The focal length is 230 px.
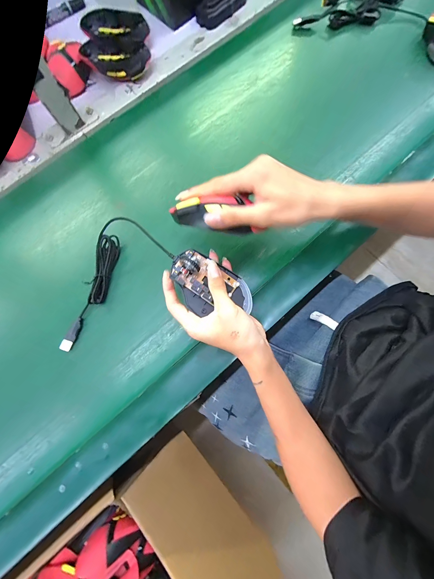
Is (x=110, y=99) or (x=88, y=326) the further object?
(x=110, y=99)

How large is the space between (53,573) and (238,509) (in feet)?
1.099

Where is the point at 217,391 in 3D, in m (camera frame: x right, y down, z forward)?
(0.000, 0.189, 0.430)

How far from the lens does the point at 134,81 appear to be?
0.425 m

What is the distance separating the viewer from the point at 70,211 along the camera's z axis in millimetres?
374

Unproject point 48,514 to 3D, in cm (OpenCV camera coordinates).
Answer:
(-21.1, 28.0, 29.0)

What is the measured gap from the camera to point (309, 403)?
0.320m

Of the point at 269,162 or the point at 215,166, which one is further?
the point at 215,166

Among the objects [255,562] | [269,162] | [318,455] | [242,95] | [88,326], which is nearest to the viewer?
[269,162]

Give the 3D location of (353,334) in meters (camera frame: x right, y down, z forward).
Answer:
(0.184, 0.061, 0.313)

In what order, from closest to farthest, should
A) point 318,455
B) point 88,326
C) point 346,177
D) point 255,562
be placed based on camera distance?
point 318,455 < point 88,326 < point 346,177 < point 255,562

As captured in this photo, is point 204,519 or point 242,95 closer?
point 242,95

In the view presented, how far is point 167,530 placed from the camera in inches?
16.19

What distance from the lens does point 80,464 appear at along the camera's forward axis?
0.970ft

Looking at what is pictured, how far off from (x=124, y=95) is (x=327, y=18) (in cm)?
40.7

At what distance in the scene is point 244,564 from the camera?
1.477 feet

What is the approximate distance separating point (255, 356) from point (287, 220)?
6.09 inches

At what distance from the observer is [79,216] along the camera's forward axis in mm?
368

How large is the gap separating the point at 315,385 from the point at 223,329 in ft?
0.538

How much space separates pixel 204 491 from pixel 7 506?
350mm

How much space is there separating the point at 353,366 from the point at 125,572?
19.16 inches

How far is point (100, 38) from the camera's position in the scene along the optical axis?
16.19 inches

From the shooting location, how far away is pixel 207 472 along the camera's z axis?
523 millimetres
